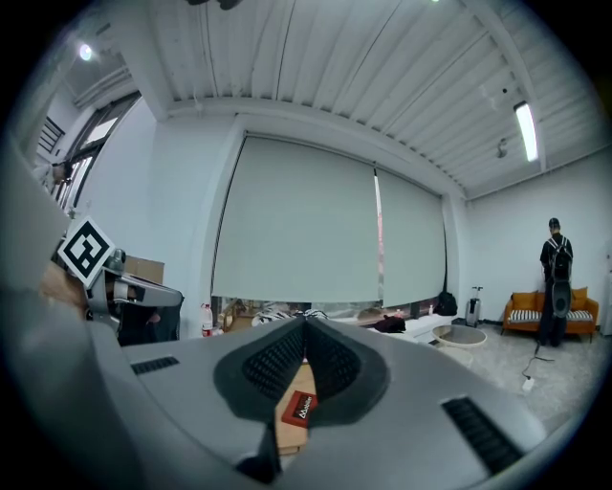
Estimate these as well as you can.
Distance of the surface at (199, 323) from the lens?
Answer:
0.9m
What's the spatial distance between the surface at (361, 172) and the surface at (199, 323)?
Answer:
2.4m
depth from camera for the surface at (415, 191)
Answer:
2.0m
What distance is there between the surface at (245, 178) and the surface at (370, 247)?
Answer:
1.6m
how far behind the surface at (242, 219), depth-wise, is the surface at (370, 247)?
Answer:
0.3m
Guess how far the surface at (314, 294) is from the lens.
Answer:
1.3m
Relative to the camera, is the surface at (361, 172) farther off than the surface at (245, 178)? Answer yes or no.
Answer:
Yes
